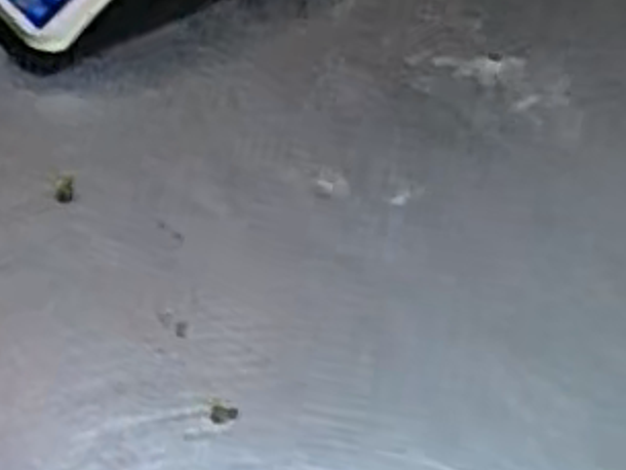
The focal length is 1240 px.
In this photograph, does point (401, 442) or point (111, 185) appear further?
point (111, 185)

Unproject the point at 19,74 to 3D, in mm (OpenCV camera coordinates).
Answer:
(-223, -122, 923)

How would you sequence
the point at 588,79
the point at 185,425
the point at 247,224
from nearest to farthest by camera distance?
the point at 185,425, the point at 247,224, the point at 588,79

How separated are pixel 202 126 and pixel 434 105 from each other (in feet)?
0.594

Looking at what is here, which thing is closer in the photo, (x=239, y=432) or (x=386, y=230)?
(x=239, y=432)

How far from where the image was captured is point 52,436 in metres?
0.703

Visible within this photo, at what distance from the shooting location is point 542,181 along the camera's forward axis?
2.977ft

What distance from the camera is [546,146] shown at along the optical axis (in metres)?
0.939

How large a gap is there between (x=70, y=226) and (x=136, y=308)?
0.086 meters

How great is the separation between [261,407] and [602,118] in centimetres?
39.5

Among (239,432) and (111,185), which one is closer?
(239,432)

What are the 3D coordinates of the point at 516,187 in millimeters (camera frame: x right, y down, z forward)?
(141, -33, 899)

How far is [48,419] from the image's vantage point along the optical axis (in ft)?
2.338

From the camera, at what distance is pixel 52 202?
84.1 centimetres

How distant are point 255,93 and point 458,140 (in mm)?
159

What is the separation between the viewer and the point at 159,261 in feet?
2.662

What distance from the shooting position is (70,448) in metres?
0.698

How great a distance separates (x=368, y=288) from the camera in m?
0.810

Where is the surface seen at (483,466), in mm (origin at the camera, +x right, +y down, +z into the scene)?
(96, 133, 731)

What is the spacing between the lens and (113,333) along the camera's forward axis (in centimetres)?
76.7

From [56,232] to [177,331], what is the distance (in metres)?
0.118

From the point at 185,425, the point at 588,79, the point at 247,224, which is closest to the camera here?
the point at 185,425

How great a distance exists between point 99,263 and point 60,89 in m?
0.184
